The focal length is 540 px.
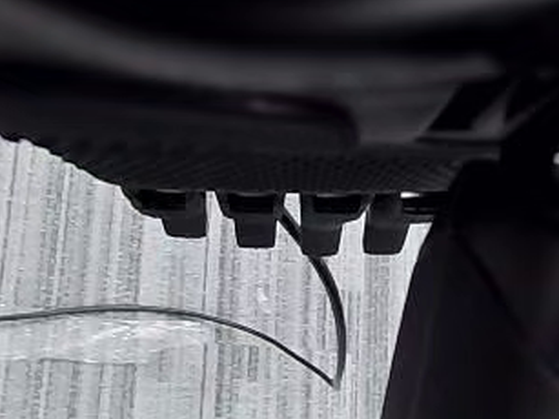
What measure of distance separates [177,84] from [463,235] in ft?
0.088

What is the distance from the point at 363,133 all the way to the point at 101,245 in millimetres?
587

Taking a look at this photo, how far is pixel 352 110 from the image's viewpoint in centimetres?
4.8

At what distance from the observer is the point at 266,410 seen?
1.955 ft

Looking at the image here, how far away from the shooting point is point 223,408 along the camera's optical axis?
0.585 metres

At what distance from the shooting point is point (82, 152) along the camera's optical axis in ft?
0.197

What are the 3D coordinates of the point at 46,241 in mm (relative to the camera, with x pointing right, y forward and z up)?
(-248, 589, -35)

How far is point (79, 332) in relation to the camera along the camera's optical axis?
1.880 ft

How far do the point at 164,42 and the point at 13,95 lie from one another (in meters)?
0.015

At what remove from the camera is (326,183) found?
65mm

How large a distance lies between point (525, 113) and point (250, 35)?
24 millimetres

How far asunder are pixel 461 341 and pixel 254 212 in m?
0.081

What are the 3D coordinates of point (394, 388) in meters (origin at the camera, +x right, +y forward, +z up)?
(0.013, 0.059, -0.020)

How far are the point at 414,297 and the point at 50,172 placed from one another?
0.620 m

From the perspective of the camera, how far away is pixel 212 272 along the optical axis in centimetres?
63.3

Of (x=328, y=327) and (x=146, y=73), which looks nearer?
(x=146, y=73)

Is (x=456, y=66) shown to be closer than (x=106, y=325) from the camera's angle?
Yes

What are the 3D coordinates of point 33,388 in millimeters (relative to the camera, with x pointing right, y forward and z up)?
(-256, 551, -186)

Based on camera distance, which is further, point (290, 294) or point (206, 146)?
point (290, 294)

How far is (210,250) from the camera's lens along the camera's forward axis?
0.640m

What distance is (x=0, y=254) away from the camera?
1.889ft
